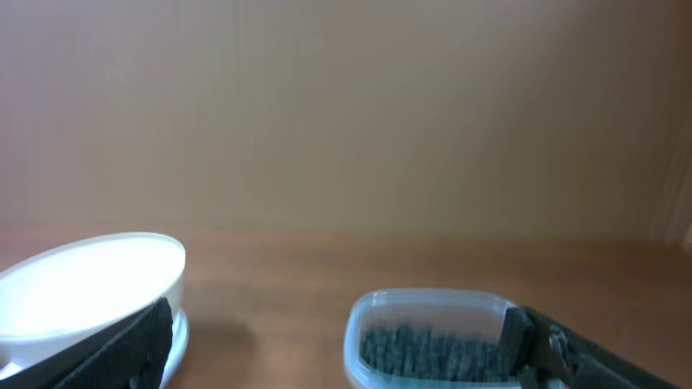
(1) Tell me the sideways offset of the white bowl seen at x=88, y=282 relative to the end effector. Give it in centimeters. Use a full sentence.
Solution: To line the gripper up with the white bowl seen at x=88, y=282, it needs to move 28.1 centimetres left.
